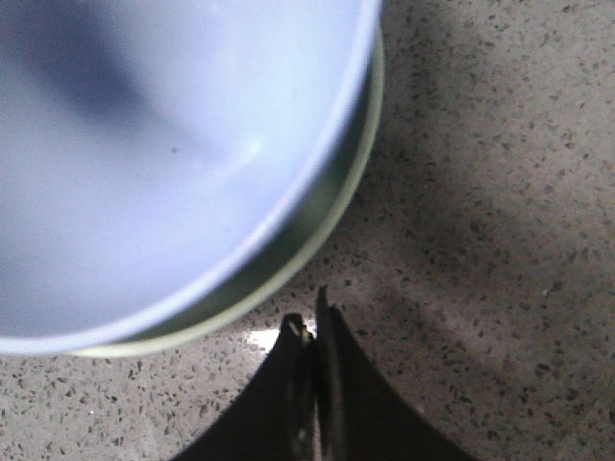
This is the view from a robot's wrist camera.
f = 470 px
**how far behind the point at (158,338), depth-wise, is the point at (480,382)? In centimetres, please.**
2.9 cm

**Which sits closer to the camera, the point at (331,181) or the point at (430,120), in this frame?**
the point at (331,181)

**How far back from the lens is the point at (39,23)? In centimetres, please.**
14.0 cm

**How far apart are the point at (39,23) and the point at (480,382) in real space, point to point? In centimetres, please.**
16.5 cm

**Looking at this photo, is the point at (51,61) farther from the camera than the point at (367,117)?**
yes

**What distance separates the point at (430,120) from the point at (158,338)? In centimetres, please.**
10.4 cm

